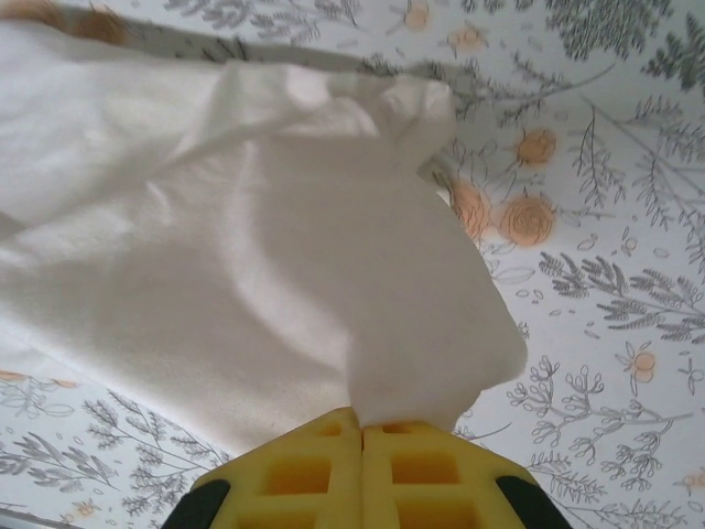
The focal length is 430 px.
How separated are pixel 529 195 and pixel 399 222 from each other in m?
0.129

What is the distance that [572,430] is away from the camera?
0.248 meters

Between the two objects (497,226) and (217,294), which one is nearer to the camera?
(217,294)

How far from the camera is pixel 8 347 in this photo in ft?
0.847

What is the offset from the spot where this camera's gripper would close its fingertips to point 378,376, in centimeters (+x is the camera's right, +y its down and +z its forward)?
(0.4, -1.1, 0.1)

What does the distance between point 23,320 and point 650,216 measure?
286 millimetres

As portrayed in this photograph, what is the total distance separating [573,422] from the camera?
9.72 inches

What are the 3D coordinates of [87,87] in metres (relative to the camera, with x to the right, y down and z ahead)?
(-0.137, -0.090, 0.217)

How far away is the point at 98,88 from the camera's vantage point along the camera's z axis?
0.713ft

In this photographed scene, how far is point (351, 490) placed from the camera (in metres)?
0.060

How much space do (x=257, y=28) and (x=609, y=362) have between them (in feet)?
0.880

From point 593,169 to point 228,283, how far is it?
19.7cm

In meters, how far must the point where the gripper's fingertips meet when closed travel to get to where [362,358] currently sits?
0.015

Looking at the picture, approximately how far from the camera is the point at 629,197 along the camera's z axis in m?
0.227

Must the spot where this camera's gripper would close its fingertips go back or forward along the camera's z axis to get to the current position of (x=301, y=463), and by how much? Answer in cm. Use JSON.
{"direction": "back", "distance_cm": 2.2}

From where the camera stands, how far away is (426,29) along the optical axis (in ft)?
0.733

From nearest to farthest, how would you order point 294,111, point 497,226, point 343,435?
1. point 343,435
2. point 294,111
3. point 497,226

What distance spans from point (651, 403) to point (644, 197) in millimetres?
116

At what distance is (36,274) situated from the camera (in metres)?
0.151

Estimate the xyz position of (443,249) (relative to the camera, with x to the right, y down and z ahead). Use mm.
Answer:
(26, -4, 128)

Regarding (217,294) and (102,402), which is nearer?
(217,294)

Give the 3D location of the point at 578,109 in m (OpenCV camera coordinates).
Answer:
(0.117, -0.081, 0.223)

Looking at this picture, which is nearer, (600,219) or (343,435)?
(343,435)

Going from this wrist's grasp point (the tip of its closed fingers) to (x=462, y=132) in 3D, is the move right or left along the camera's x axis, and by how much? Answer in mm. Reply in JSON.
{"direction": "right", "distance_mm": 56}

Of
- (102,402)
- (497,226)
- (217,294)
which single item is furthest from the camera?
(102,402)

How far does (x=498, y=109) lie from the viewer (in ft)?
0.742

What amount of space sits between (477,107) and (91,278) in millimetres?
196
